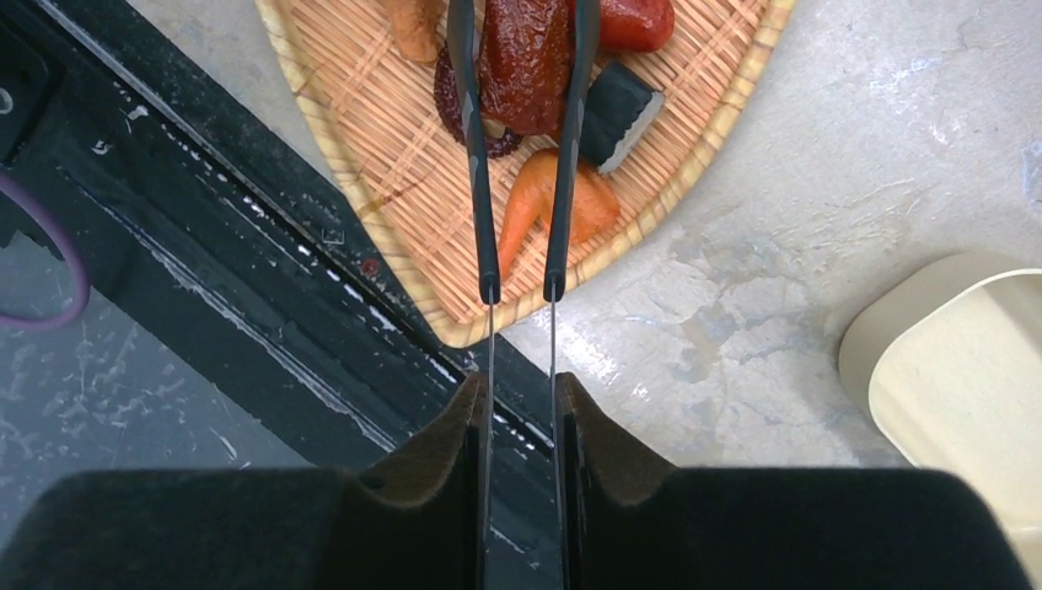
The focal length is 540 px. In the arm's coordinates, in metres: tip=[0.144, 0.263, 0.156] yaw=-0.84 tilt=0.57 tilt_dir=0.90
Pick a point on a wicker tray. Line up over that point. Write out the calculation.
Wicker tray: pixel (396, 159)
Going straight down, the gripper lands at: (555, 284)
Offset right in the picture ≈ -0.076 m
Offset up in the picture ≈ 0.065 m
Picture right, in the arm's axes = (cos(yaw), sin(yaw)) = (cos(-0.84), sin(-0.84)) = (0.667, -0.745)
Picture up, in the arm's axes = (-sin(yaw), cos(yaw)) = (0.745, 0.667)
Move = offset right × picture right + offset up × picture up = -0.076 × (0.667, -0.745) + 0.065 × (0.745, 0.667) = (-0.002, 0.100) m
Goal = tip + move = (0.144, 0.263) + (-0.002, 0.100) = (0.142, 0.363) m
Distance to move = √((-0.002)² + 0.100²) = 0.100 m
Lined up already (within 0.02 m)? 0.100 ≥ 0.02, so no
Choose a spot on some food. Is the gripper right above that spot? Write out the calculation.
Food: pixel (595, 202)
Going straight down, the gripper lands at: (555, 284)
Offset right in the picture ≈ 0.019 m
Offset up in the picture ≈ 0.046 m
Picture right, in the arm's axes = (cos(yaw), sin(yaw)) = (cos(-0.84), sin(-0.84)) = (0.667, -0.745)
Picture up, in the arm's axes = (-sin(yaw), cos(yaw)) = (0.745, 0.667)
Move = offset right × picture right + offset up × picture up = 0.019 × (0.667, -0.745) + 0.046 × (0.745, 0.667) = (0.047, 0.017) m
Goal = tip + move = (0.144, 0.263) + (0.047, 0.017) = (0.191, 0.280) m
Distance to move = √(0.047² + 0.017²) = 0.050 m
Lined up (within 0.02 m)? 0.050 ≥ 0.02, so no
